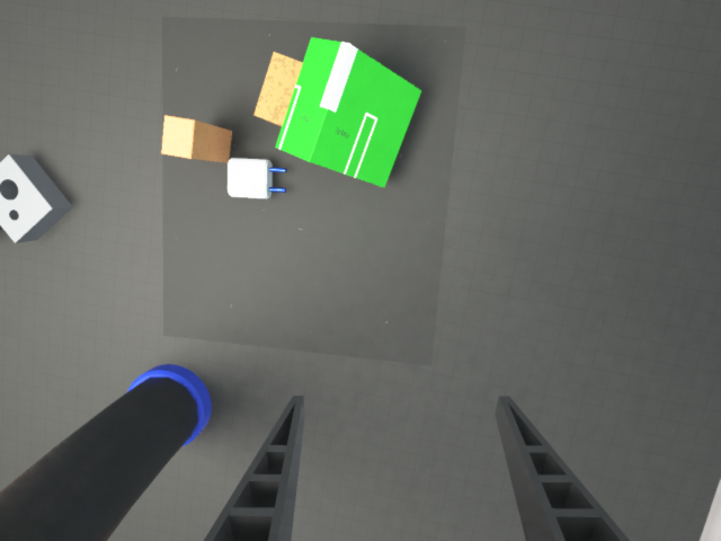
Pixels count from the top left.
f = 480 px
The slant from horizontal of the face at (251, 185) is 1°.
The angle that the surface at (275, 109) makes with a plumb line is 90°.
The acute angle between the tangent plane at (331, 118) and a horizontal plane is 53°.
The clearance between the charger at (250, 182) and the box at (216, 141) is 0.6 cm.
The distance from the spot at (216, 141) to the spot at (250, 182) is 4.7 cm.
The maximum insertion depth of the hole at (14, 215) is 1.0 cm.
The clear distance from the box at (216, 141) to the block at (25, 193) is 15.7 cm.
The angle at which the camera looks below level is 78°.
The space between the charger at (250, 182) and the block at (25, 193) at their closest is 18.0 cm.
